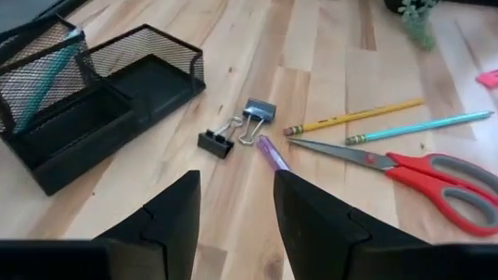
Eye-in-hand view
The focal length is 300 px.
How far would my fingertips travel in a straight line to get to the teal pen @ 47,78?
0.229 m
